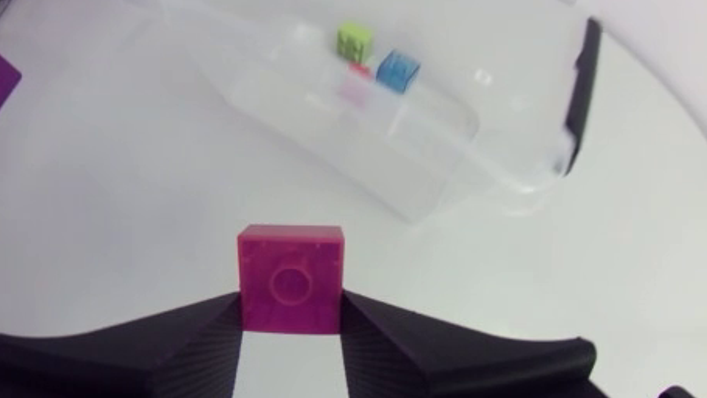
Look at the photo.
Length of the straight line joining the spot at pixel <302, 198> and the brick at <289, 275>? 21.2cm
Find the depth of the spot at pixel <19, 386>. 2.9cm
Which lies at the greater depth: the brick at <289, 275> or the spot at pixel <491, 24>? the spot at pixel <491, 24>
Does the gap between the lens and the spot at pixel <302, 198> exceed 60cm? no
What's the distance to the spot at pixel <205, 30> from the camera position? 15.4cm
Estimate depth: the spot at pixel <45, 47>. 36.1cm
